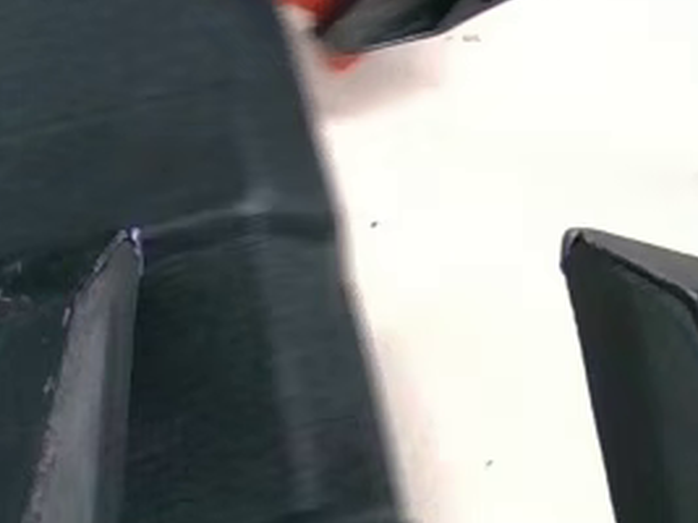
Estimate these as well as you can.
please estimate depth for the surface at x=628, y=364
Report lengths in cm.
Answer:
9.4 centimeters
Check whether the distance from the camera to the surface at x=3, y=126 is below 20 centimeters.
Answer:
Yes
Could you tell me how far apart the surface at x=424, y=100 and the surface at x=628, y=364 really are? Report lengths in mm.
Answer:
88 millimeters
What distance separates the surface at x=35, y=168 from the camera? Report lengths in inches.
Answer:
4.2 inches
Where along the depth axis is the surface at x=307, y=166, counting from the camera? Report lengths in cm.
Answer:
11.0 centimeters
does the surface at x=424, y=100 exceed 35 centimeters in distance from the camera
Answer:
No
